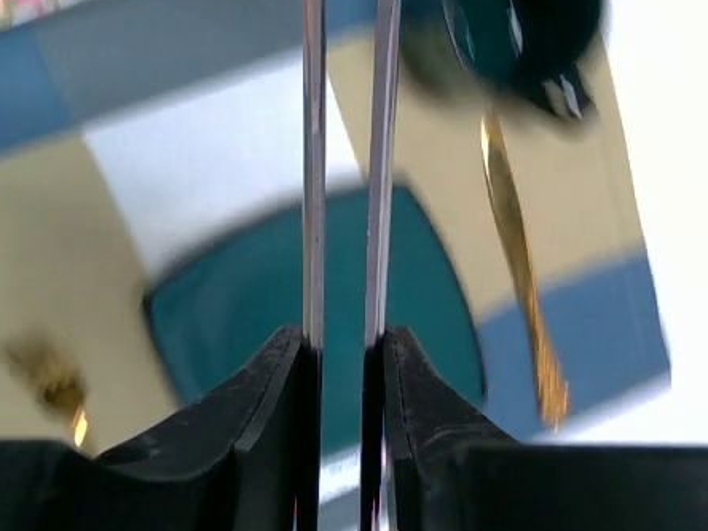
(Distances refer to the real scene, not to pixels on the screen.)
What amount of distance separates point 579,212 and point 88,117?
312 mm

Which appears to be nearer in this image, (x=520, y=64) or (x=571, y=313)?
(x=520, y=64)

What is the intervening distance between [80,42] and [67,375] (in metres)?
0.185

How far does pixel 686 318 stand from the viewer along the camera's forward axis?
0.471 m

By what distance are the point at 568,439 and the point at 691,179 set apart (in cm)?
21.1

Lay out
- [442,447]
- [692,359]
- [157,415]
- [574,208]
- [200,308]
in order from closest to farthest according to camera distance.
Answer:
[442,447] → [200,308] → [157,415] → [574,208] → [692,359]

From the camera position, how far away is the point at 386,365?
0.374 ft

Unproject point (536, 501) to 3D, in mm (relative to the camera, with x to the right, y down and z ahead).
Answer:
(9, 12, 32)

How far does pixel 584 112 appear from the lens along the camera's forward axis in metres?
0.342

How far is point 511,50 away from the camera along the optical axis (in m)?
0.360

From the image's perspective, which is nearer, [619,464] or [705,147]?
[619,464]

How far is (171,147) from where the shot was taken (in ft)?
1.144

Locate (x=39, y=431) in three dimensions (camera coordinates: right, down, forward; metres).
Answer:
(-0.184, 0.097, 0.367)

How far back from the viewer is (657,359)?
0.469 meters

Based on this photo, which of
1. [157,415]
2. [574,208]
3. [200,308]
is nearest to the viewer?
[200,308]

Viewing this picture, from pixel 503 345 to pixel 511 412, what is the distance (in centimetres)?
5.3

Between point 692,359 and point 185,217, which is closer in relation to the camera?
point 185,217

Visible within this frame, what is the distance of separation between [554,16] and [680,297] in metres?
0.245

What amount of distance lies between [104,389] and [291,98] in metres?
0.202

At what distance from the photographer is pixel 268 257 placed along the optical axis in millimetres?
361

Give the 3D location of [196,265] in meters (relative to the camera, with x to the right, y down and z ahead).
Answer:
(-0.090, 0.000, 0.362)

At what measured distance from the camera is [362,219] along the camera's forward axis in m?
0.375

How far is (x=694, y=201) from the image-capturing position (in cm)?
44.9
